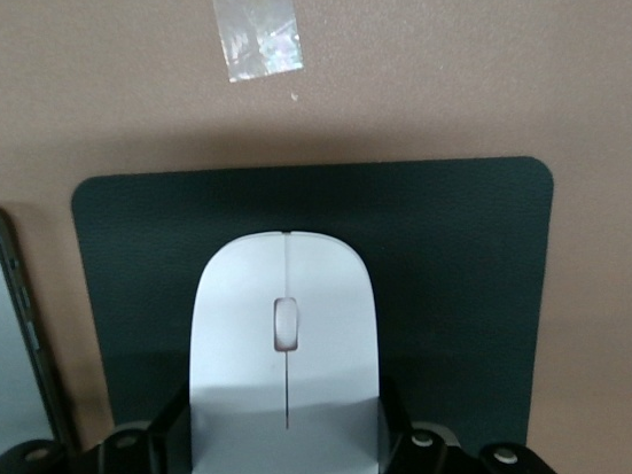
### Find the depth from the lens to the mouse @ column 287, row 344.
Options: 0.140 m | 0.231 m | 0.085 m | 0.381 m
0.140 m

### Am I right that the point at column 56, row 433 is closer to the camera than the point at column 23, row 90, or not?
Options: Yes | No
No

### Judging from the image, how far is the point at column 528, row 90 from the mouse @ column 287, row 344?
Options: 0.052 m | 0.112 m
0.112 m

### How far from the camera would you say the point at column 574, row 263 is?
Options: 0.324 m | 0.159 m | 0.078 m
0.159 m

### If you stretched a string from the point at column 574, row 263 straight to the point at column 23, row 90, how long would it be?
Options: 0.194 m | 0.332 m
0.194 m

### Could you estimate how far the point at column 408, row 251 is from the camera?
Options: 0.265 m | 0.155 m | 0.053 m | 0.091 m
0.155 m

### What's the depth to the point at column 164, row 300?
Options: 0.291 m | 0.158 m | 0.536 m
0.158 m

